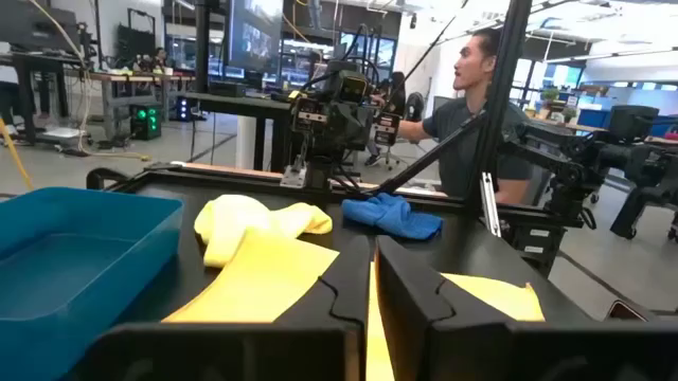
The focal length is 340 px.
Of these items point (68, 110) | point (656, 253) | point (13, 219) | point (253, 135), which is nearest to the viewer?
point (13, 219)

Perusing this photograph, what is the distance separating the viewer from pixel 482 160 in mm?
747

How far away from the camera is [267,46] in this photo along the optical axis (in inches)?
61.46

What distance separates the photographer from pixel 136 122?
4.330m

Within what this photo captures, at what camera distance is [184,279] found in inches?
16.11

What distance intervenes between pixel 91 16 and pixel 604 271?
5.622 meters

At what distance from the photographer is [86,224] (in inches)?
18.19

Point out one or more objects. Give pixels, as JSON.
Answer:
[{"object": "person", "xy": [466, 106]}]

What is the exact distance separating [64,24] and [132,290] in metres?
4.543

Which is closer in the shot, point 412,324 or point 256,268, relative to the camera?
point 412,324

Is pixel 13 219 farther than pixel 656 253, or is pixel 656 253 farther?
pixel 656 253

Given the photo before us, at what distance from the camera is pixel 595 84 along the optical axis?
444.9 centimetres

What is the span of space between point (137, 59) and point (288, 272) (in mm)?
4890

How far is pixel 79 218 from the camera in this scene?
0.460 meters

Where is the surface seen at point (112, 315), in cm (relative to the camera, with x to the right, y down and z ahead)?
(-21.6, 11.5, 32.1)

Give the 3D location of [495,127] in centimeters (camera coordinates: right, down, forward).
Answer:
(32.4, -14.1, 72.3)

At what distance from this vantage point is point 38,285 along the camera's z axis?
36.4 centimetres

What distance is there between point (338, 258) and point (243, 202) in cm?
45.0
